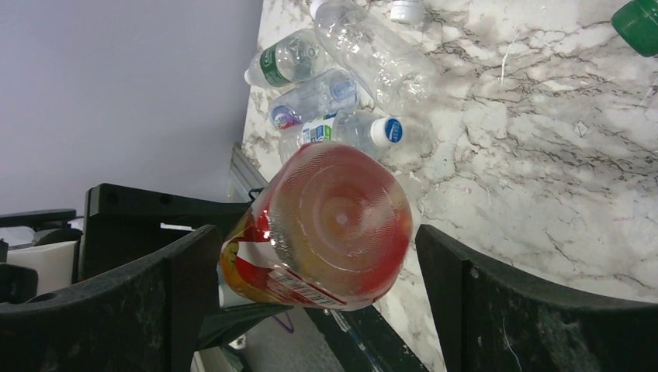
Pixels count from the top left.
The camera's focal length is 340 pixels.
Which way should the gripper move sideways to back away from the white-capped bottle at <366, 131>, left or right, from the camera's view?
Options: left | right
left
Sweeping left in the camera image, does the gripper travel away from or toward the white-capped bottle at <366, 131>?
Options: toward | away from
away from
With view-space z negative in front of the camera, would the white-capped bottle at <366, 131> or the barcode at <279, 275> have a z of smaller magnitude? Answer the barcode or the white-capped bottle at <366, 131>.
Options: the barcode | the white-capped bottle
the barcode
